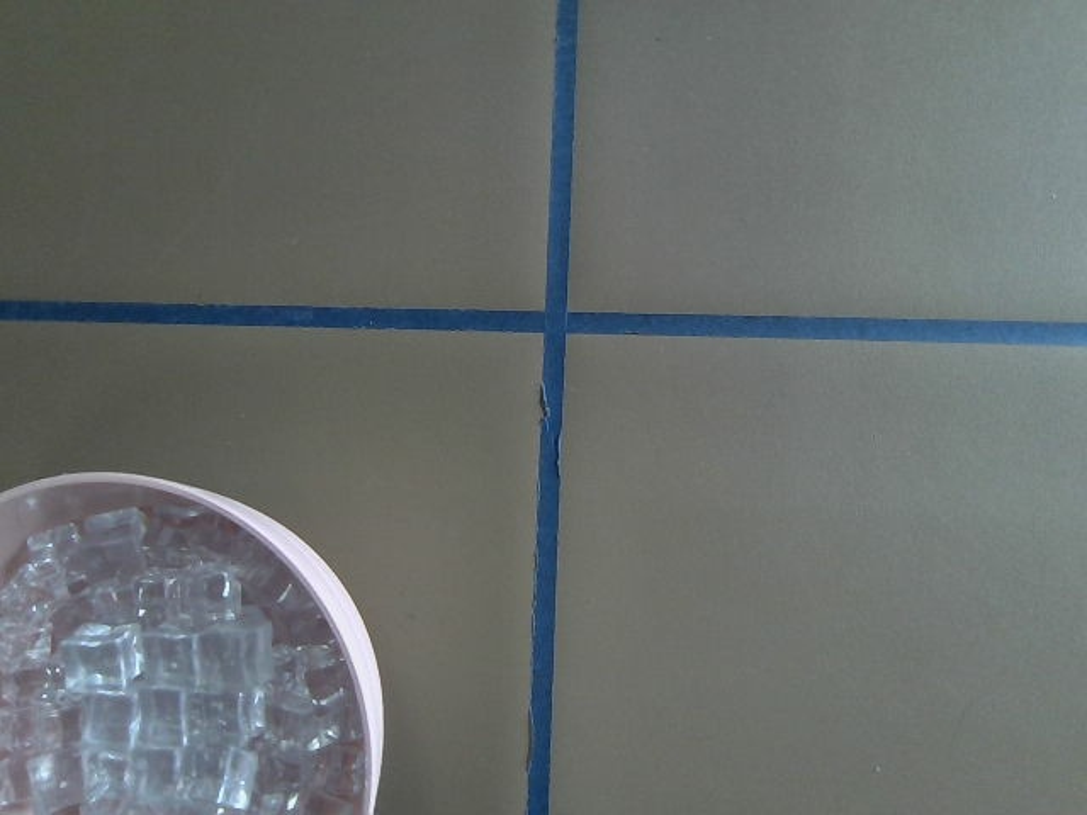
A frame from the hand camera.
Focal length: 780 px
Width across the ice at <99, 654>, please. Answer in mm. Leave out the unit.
33
